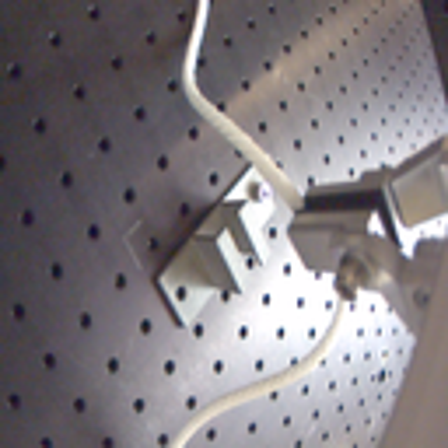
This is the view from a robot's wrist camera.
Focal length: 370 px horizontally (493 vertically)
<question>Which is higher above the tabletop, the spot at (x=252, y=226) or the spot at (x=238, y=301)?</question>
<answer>The spot at (x=252, y=226)</answer>
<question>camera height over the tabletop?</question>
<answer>Roughly 185 mm</answer>
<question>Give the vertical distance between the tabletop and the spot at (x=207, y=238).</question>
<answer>Roughly 19 mm</answer>
